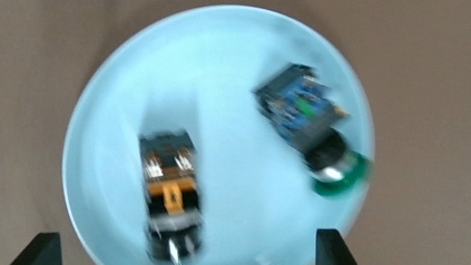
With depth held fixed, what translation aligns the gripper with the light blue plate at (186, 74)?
left: 0.3 in and up: 2.2 in
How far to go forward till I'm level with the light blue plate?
3.7 in
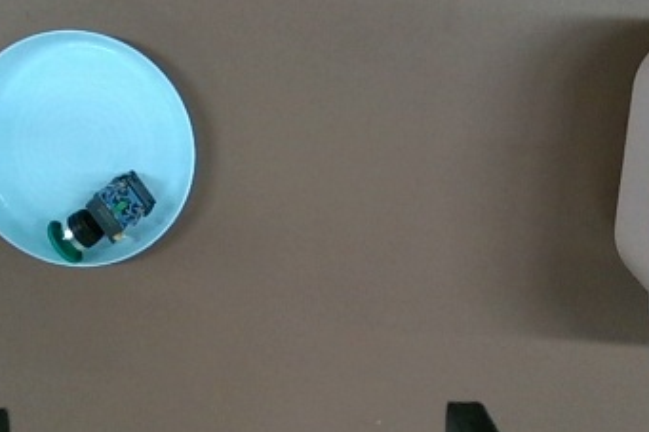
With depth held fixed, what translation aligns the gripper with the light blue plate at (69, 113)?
left: 6.1 in and up: 1.9 in
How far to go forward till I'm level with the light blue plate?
16.3 in
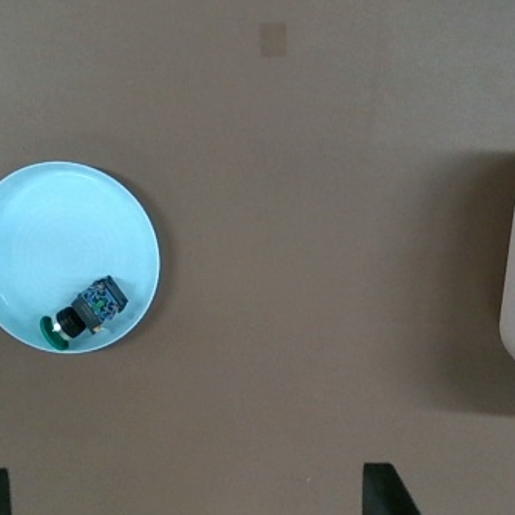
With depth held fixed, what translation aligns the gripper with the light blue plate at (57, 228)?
left: 6.1 in and up: 1.9 in
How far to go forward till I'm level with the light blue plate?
16.3 in
